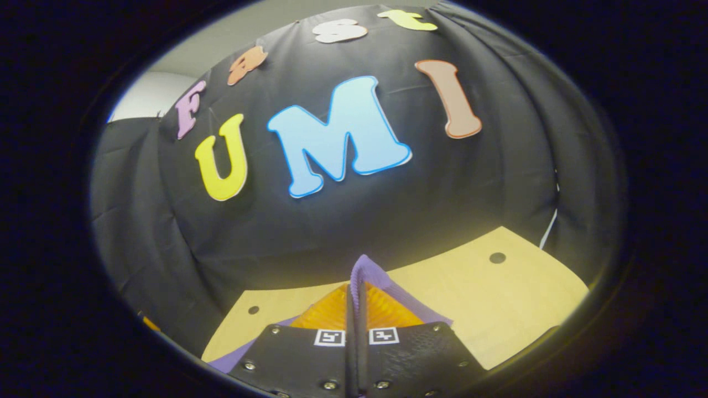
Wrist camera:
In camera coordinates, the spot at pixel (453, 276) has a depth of thirty-nine centimetres.
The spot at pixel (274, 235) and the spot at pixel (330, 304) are forty-nine centimetres apart.
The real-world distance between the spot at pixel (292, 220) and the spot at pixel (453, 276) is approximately forty-nine centimetres.
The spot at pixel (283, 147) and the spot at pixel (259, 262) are forty-seven centimetres apart.
